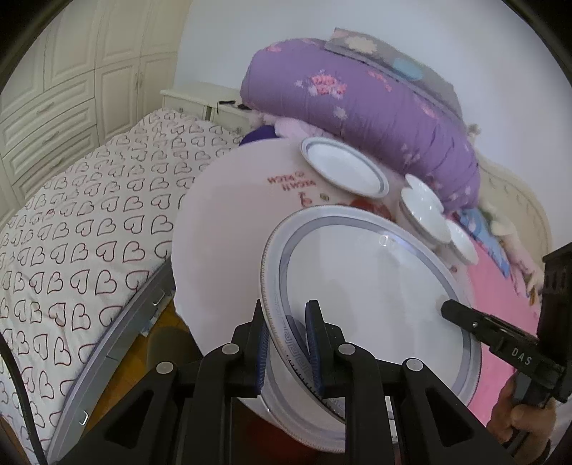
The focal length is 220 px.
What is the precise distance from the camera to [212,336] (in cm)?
21.1

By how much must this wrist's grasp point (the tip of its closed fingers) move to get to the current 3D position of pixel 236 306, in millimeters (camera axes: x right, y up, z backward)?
(-58, -27, -110)

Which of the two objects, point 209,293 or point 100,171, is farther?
point 100,171

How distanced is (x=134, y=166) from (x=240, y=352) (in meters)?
1.147

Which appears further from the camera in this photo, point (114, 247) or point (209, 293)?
point (114, 247)

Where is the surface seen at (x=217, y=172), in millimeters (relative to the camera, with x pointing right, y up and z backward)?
(-122, 131, -359)

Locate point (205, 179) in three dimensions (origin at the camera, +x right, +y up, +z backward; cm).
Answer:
(-13.7, 11.5, -34.1)

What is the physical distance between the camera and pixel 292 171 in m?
0.434

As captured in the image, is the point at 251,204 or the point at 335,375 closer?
the point at 335,375

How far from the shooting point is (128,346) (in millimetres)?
677

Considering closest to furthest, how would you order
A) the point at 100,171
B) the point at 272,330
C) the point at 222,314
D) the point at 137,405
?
1. the point at 137,405
2. the point at 272,330
3. the point at 222,314
4. the point at 100,171

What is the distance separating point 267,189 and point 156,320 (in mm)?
802

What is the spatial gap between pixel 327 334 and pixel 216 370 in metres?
0.045

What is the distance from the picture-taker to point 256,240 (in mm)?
303

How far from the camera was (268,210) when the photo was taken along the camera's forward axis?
1.125ft

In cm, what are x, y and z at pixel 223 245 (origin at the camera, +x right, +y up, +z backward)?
(-8.3, 0.5, -28.1)

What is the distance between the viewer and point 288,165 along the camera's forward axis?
444 millimetres

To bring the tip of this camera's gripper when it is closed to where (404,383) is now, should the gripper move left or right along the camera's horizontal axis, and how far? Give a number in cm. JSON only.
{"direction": "right", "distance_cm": 3.8}

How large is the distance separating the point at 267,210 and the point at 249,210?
0.028m

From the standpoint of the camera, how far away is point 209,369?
64 mm

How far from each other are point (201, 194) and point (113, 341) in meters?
0.656

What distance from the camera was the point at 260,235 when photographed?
12.20 inches

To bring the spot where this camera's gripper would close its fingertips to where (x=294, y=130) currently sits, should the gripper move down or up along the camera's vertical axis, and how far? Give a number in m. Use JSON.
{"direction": "up", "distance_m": 0.510}

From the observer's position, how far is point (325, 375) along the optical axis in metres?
0.068

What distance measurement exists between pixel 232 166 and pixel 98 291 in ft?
1.983

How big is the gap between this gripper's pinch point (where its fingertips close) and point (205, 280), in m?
0.149

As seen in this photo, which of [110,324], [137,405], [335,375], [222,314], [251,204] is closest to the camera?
[137,405]
